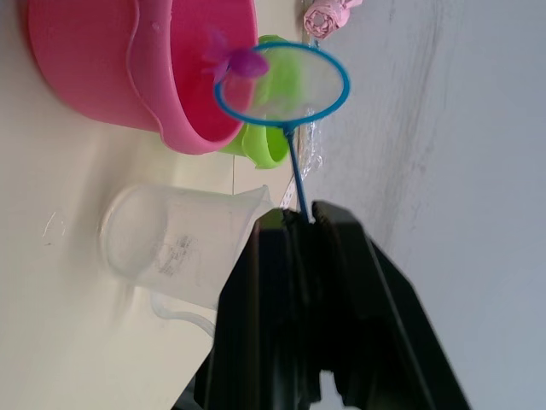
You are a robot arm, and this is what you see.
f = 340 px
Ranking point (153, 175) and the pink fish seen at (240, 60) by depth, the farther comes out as point (153, 175).
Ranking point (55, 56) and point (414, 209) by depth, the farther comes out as point (414, 209).
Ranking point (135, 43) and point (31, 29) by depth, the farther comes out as point (31, 29).
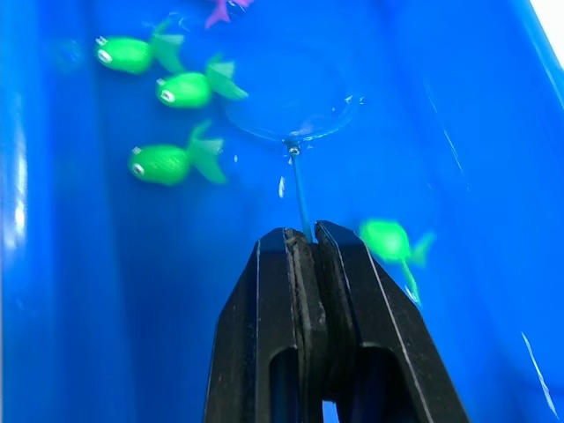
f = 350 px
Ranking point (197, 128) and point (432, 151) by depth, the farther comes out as point (432, 151).
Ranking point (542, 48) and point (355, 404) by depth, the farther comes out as point (542, 48).
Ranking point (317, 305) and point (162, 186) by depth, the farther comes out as point (162, 186).
